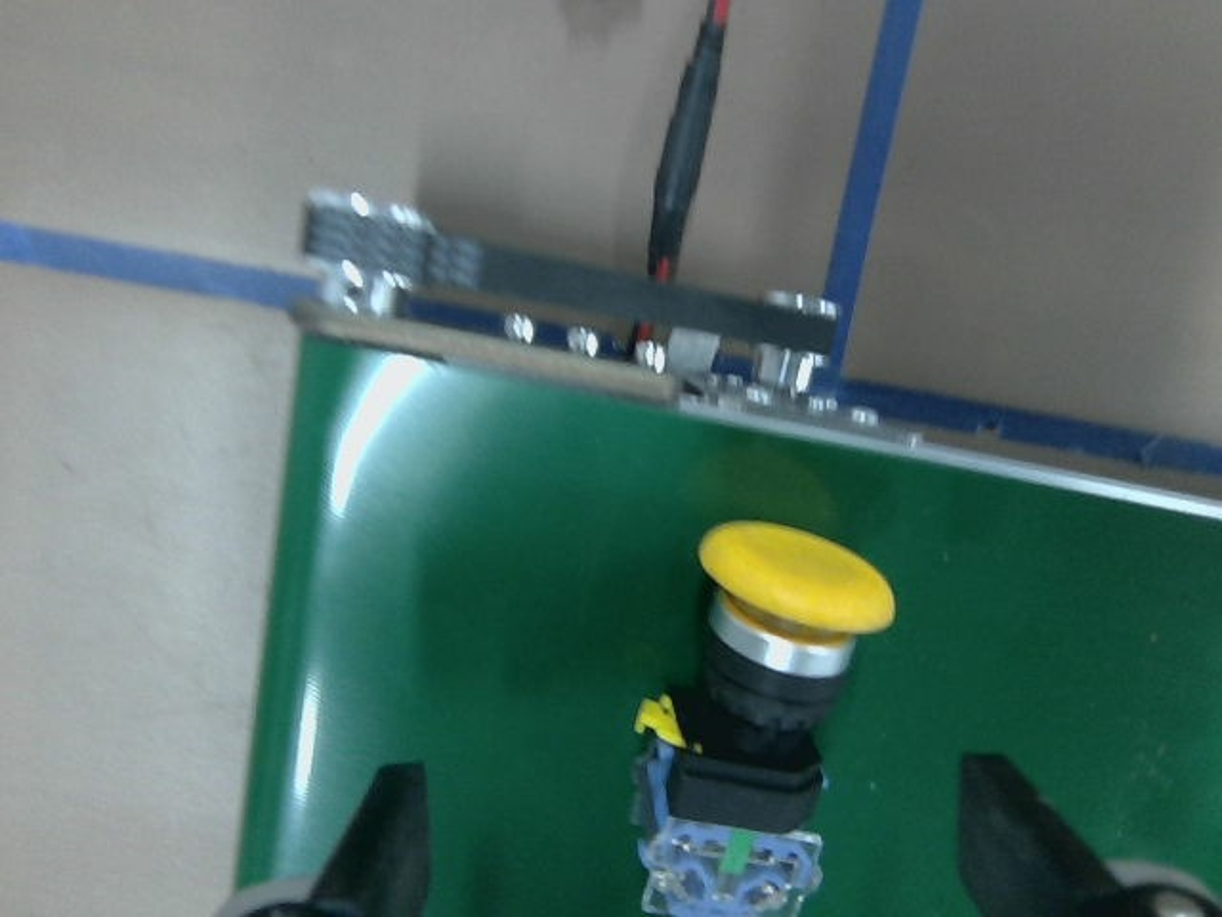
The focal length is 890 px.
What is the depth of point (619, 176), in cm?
24.1
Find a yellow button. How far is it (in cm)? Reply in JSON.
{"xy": [791, 574], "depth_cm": 18.0}
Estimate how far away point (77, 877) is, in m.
0.273
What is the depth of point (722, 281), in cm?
24.9
